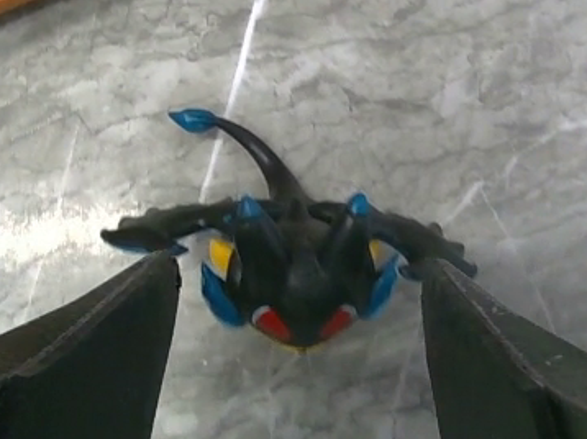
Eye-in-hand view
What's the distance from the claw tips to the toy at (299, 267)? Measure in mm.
10
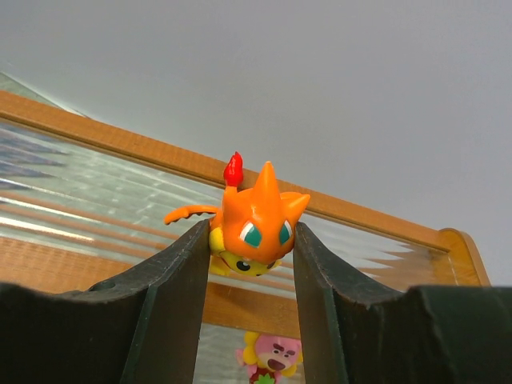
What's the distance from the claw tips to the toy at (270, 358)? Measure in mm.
150
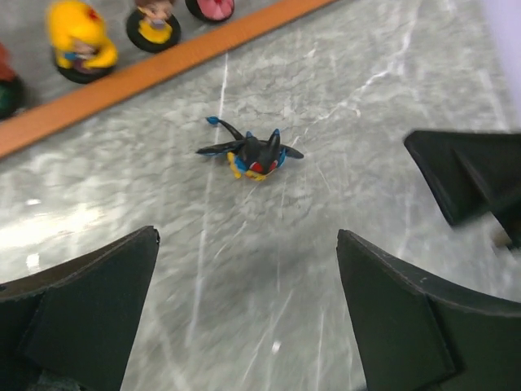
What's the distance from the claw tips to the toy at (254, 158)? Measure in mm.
118
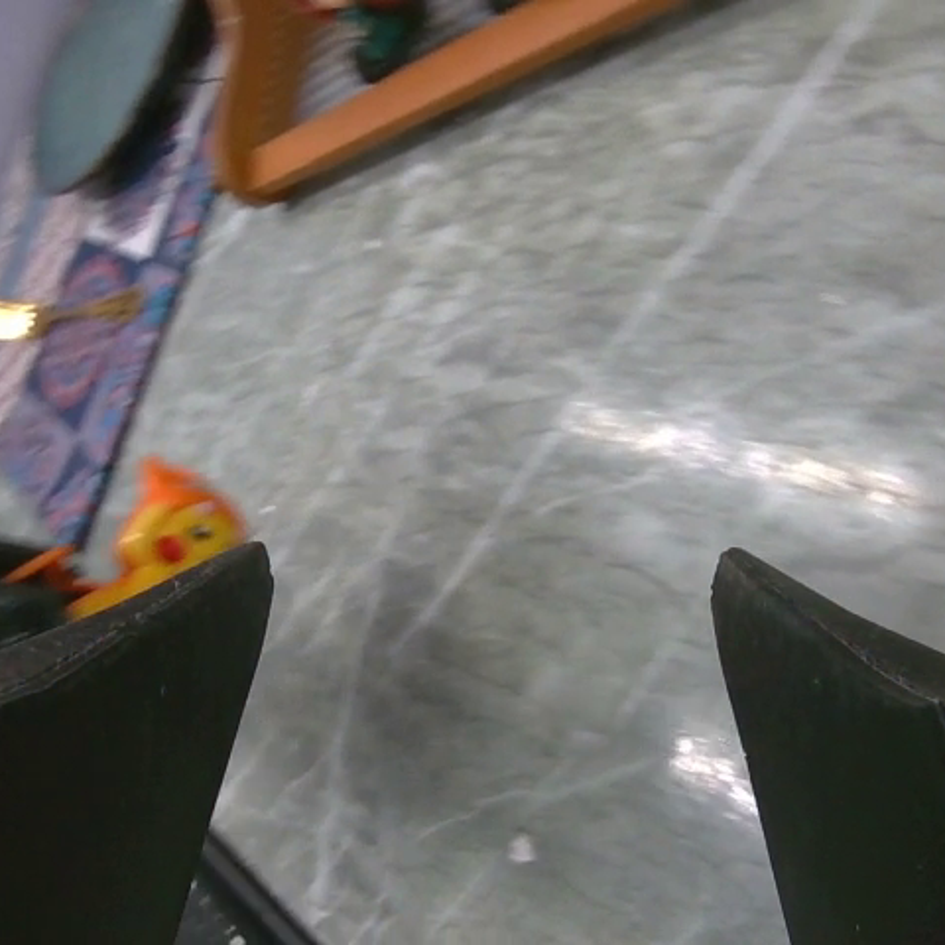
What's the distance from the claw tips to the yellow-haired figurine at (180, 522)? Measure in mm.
119
